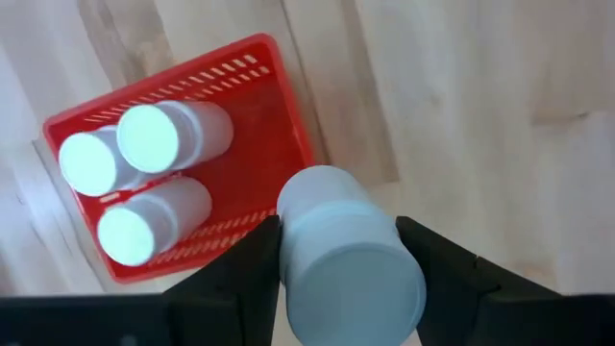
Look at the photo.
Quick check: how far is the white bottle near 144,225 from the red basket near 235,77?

It's about 10.6 cm.

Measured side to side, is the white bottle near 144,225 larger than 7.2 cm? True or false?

False.

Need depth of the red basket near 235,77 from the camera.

Maybe 20.2 cm.

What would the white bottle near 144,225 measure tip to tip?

7.7 cm.

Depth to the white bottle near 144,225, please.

The white bottle near 144,225 sits about 17.7 cm away.

